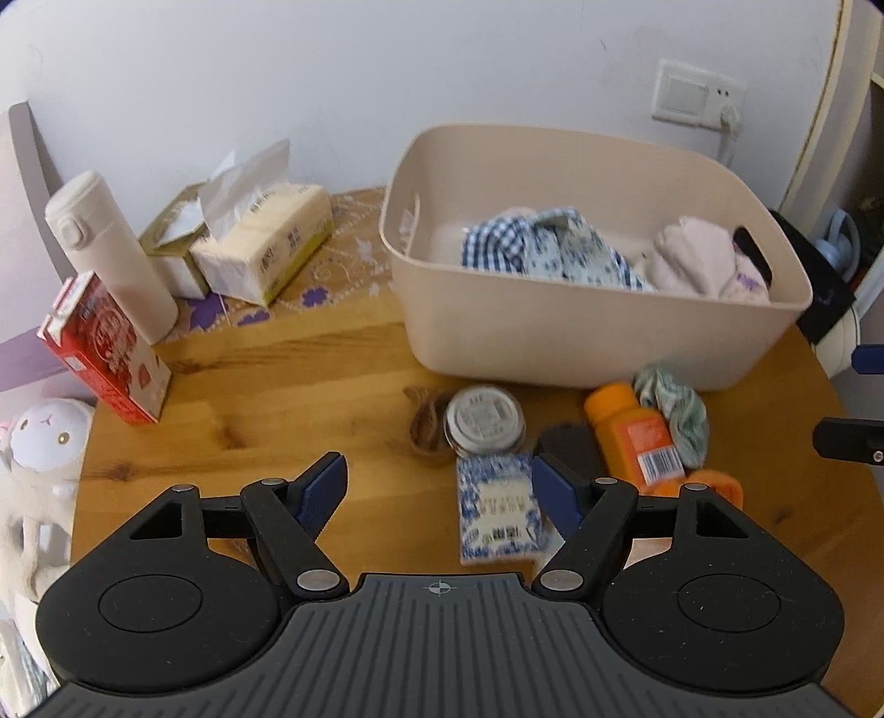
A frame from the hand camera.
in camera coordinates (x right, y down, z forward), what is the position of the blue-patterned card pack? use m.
[0.033, 0.081, 0.225]
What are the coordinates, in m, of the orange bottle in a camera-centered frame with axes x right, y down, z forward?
[0.113, 0.041, 0.213]
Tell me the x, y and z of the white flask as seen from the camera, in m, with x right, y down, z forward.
[-0.276, -0.096, 0.255]
